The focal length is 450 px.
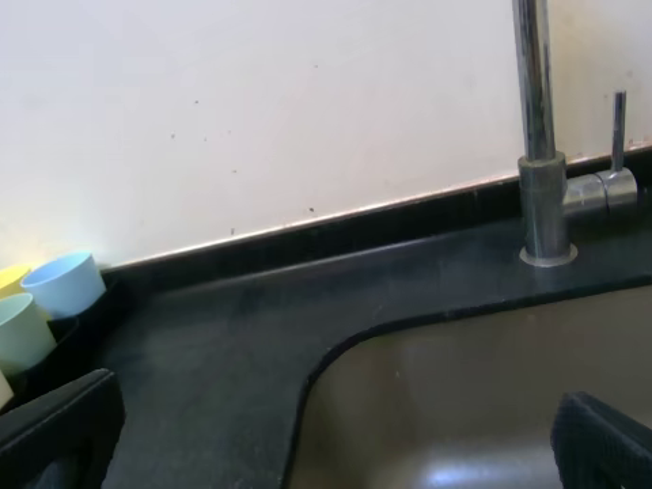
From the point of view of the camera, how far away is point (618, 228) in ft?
1.392

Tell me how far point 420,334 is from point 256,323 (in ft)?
0.575

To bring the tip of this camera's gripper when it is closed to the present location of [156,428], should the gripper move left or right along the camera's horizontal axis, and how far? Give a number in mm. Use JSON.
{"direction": "left", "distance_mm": 141}

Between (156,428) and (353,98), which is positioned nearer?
(156,428)

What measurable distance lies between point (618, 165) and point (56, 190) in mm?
610

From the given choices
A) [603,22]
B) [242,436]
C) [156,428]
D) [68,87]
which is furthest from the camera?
[68,87]

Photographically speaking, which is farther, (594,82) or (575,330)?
(594,82)

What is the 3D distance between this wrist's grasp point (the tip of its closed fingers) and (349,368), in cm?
29.0

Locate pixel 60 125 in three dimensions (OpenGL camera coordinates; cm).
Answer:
(-30.2, 13.5, -51.3)

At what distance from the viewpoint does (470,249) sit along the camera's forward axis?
46.8 cm

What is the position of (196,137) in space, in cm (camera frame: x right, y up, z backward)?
(-14.5, 12.0, -50.4)

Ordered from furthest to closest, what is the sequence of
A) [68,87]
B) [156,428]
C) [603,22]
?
[68,87], [603,22], [156,428]

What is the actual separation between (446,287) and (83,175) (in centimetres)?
43.6

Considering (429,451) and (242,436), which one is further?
(429,451)

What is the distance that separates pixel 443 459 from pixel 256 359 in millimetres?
188

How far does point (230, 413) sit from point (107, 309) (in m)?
0.260

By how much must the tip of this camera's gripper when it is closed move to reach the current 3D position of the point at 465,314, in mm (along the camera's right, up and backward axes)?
(116, -24, -278)

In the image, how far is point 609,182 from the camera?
1.266 feet

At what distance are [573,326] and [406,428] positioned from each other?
0.164m

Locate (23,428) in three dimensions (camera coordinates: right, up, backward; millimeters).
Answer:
(-48, -29, -72)

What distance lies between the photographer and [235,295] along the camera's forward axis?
0.530 meters

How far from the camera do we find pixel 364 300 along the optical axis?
1.439ft

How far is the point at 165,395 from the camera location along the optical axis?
1.311 ft

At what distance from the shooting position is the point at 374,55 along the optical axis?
1.479ft

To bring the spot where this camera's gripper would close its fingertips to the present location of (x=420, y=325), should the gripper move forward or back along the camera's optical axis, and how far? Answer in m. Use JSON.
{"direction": "forward", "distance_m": 0.283}

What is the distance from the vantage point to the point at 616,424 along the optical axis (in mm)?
79

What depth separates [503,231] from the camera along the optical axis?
48.2 centimetres
